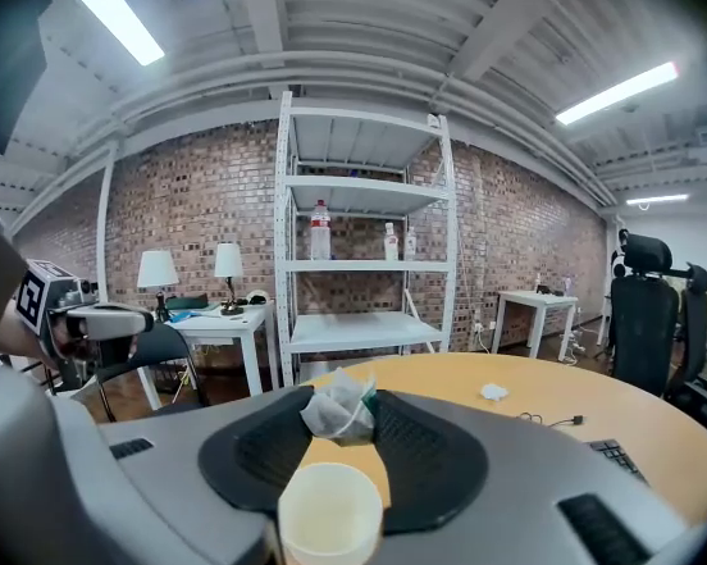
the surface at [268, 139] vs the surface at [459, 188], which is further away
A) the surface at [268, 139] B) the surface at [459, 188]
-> B) the surface at [459, 188]
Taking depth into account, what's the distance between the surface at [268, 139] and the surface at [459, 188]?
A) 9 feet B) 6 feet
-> B) 6 feet
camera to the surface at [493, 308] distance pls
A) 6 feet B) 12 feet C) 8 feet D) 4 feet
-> A) 6 feet
